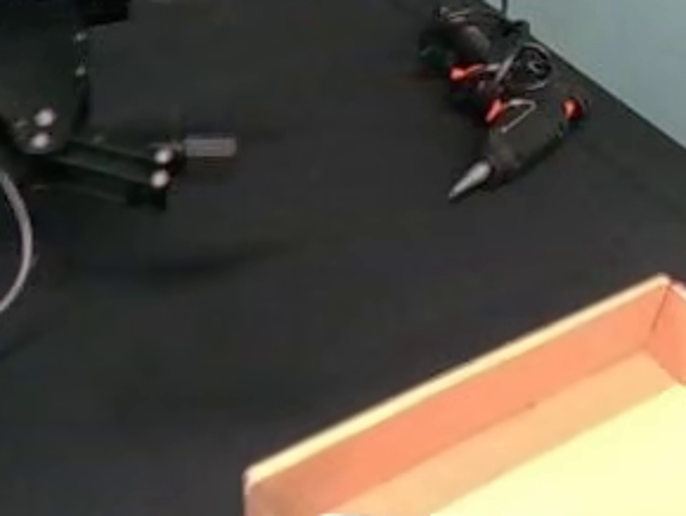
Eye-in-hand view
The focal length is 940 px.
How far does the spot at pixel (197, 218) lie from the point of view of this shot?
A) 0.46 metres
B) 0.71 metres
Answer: A
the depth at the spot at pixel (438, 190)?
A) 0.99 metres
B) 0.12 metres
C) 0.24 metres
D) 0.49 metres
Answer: D
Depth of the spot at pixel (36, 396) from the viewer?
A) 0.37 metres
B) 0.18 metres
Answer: A
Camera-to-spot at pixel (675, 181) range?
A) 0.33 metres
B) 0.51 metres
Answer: B
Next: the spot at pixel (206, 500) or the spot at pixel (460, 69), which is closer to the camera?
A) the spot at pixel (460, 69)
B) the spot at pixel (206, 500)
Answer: B
